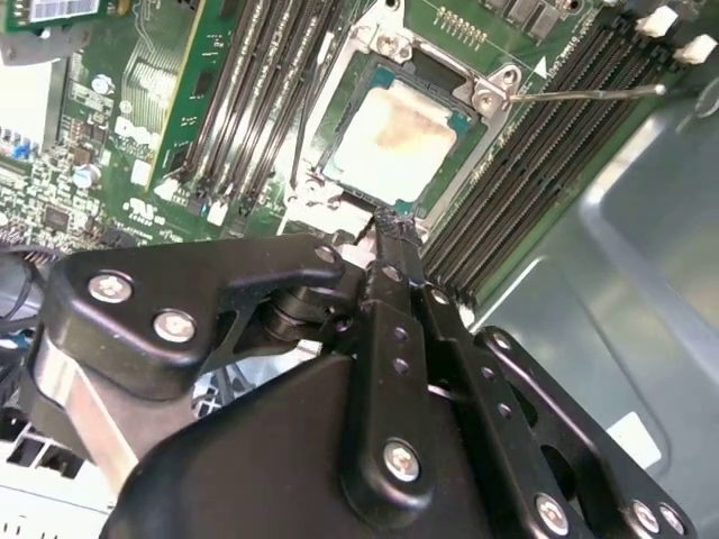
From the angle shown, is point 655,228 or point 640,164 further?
point 640,164

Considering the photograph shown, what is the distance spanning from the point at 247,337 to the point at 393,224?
0.08 meters

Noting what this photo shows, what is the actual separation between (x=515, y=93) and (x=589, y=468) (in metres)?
0.15

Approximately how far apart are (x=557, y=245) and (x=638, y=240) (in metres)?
0.04

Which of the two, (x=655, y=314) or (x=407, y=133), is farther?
(x=407, y=133)

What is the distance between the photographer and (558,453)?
9.9 centimetres

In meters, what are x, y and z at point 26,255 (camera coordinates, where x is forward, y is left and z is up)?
(0.233, 0.175, 0.006)

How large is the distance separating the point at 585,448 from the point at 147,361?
89 millimetres

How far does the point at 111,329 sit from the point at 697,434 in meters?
0.15

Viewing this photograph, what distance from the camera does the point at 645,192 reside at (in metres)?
0.18

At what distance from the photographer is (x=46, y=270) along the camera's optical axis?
0.798 ft

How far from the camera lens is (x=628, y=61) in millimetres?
175

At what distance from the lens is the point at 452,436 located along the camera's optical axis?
82 mm

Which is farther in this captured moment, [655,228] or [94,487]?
[94,487]

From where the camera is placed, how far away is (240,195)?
0.21 m

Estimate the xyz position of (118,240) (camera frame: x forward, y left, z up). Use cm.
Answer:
(22.7, 12.2, 1.4)

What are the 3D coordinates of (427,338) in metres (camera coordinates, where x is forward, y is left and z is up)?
(0.110, -0.017, -0.018)

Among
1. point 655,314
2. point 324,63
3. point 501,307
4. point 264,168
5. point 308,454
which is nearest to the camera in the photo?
point 308,454

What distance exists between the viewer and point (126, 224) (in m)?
0.22

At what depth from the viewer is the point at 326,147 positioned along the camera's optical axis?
19.8 cm

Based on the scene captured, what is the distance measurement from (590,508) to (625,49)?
6.64 inches

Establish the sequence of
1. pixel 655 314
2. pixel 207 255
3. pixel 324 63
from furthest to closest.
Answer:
1. pixel 324 63
2. pixel 655 314
3. pixel 207 255

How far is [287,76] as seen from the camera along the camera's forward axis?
0.597 ft
